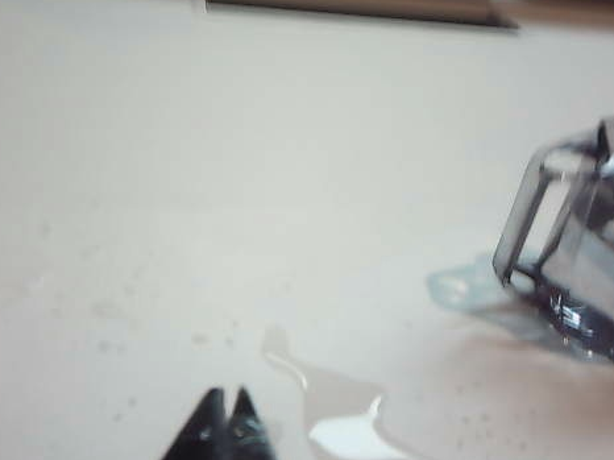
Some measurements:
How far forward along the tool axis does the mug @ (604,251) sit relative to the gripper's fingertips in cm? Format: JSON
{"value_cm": 15.6}
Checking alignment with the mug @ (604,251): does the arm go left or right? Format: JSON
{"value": "right"}
